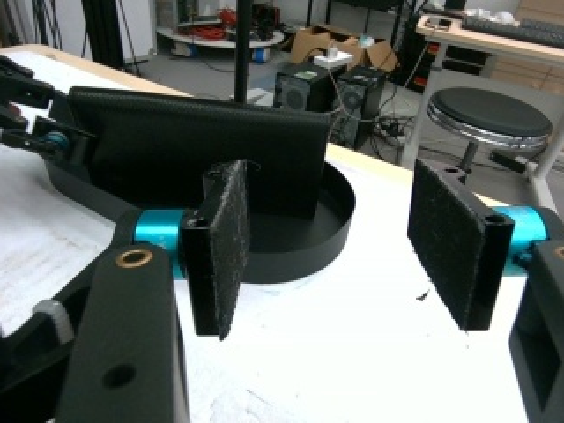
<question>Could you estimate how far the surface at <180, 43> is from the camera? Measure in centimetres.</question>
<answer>about 282 centimetres</answer>
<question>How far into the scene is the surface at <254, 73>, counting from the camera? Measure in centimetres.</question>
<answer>about 272 centimetres</answer>
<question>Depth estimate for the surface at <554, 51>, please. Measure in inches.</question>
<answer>about 44 inches</answer>
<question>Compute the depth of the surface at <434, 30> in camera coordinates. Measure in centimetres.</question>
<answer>about 115 centimetres</answer>
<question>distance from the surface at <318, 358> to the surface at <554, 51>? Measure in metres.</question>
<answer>about 1.32 metres</answer>
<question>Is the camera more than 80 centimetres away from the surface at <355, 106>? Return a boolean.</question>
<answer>true</answer>
